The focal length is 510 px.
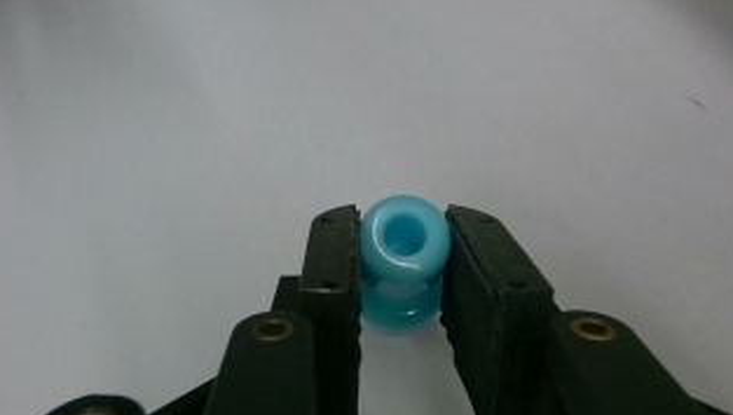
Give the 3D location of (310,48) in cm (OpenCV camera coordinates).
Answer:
(-2.0, -5.7, 18.5)

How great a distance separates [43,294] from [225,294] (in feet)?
0.190

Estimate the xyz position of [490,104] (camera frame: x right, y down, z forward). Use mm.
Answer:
(40, -33, 165)

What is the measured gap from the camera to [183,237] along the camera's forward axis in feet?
0.507

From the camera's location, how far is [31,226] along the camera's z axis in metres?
0.163

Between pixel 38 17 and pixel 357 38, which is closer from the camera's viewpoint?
pixel 357 38

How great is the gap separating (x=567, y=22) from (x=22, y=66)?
206 millimetres

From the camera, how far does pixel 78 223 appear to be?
0.529 ft

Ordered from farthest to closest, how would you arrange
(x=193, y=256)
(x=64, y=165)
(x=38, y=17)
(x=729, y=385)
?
1. (x=38, y=17)
2. (x=64, y=165)
3. (x=193, y=256)
4. (x=729, y=385)

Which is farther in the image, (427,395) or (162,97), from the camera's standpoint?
(162,97)

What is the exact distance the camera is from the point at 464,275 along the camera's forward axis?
0.086 m

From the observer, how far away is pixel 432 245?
0.087 meters

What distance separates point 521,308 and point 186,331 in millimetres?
102

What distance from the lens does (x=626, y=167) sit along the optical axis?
14.9 cm

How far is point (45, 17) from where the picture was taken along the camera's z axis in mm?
209

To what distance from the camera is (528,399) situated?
76 millimetres

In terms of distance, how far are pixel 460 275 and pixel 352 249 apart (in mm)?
19

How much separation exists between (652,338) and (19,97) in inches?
8.84

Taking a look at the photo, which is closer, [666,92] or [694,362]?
[694,362]

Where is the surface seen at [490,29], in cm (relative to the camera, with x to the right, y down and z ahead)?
(4.3, -6.2, 17.9)

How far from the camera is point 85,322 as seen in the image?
14.5 cm

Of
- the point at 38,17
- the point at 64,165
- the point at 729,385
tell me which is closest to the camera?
the point at 729,385
